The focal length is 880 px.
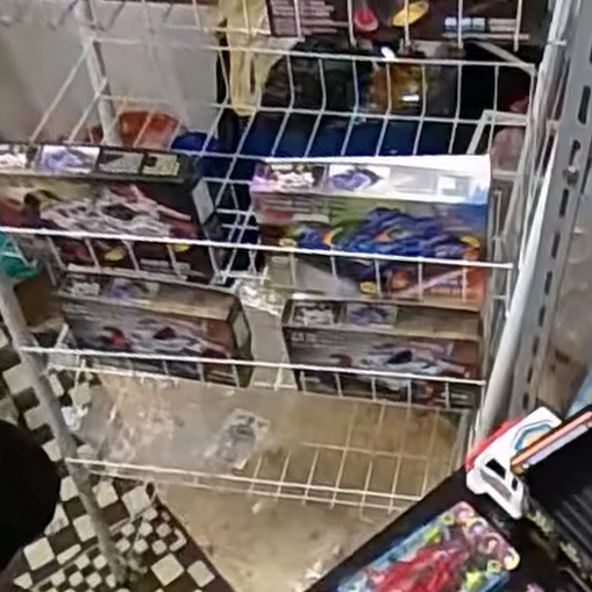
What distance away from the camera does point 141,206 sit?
37.12 inches

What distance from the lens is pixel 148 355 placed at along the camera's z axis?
3.785ft

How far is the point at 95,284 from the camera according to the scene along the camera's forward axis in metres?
1.11

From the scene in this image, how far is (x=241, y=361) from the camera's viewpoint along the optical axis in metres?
1.11

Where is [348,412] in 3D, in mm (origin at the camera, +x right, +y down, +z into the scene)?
(122, 270, 2002)

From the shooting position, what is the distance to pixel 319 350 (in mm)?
1064

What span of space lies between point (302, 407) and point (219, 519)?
32.3 cm

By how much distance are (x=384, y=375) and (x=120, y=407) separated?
614 millimetres

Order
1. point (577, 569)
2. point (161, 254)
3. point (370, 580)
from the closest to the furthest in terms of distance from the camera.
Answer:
point (577, 569)
point (370, 580)
point (161, 254)

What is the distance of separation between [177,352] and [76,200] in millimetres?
262

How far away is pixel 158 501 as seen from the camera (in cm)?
187.0

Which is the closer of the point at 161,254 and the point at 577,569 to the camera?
the point at 577,569

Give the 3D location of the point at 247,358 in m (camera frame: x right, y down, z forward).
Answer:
(-0.060, 0.081, 1.107)

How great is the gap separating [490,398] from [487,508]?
162 mm

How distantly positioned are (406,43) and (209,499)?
127.9 centimetres

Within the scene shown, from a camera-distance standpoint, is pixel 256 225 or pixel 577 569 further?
pixel 256 225

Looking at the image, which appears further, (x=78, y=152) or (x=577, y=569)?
(x=78, y=152)

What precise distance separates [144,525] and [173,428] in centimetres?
42.1

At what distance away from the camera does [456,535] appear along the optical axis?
35.70 inches

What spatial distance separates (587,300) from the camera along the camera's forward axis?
1438mm

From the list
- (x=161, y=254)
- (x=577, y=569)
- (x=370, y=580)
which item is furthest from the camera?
(x=161, y=254)

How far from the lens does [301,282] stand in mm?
974

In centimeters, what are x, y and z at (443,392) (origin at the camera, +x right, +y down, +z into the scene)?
(18.3, 12.1, 106.9)
